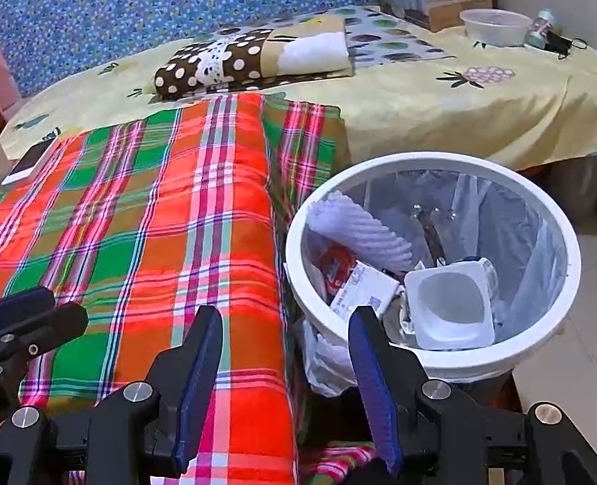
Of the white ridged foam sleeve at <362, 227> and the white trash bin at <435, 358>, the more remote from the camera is the white ridged foam sleeve.
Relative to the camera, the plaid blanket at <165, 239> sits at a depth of 340 mm.
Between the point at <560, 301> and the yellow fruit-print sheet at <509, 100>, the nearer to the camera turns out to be the point at <560, 301>.
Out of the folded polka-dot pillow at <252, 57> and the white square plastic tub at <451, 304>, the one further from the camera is the folded polka-dot pillow.
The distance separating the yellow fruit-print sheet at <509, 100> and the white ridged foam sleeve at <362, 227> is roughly 558 mm.
